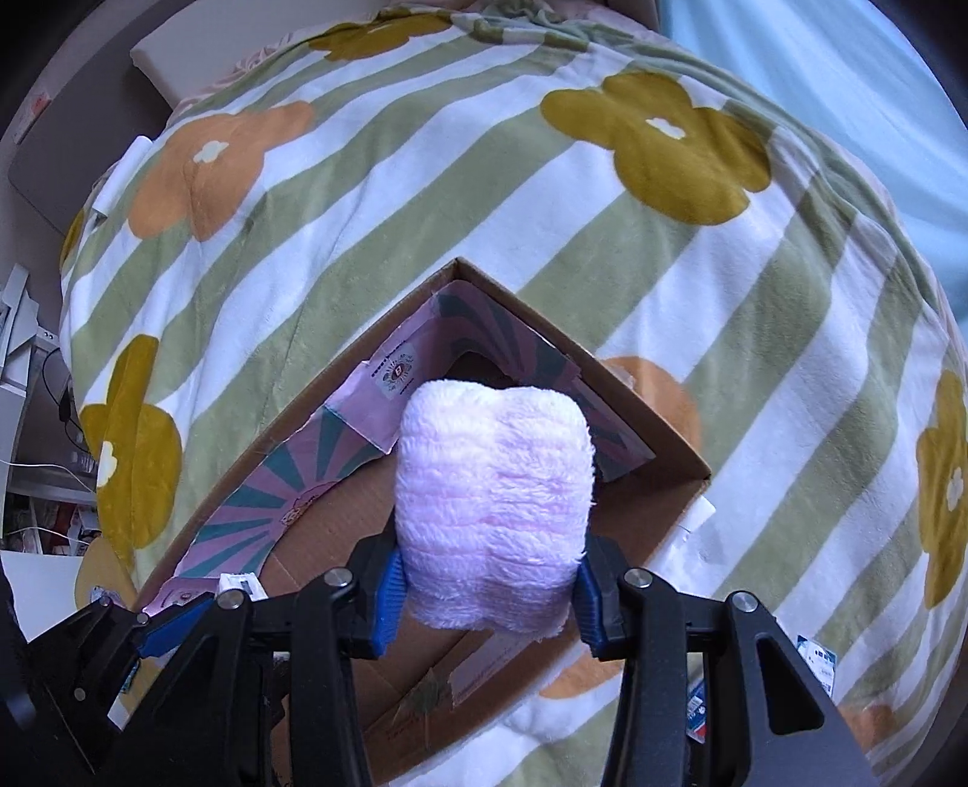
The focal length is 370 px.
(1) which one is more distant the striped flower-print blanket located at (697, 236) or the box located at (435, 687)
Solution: the striped flower-print blanket
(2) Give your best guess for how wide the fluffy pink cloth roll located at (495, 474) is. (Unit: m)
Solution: 0.048 metres
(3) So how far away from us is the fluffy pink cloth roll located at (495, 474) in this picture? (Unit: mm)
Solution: 87 millimetres
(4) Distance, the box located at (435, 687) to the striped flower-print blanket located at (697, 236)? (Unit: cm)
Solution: 37.8 centimetres
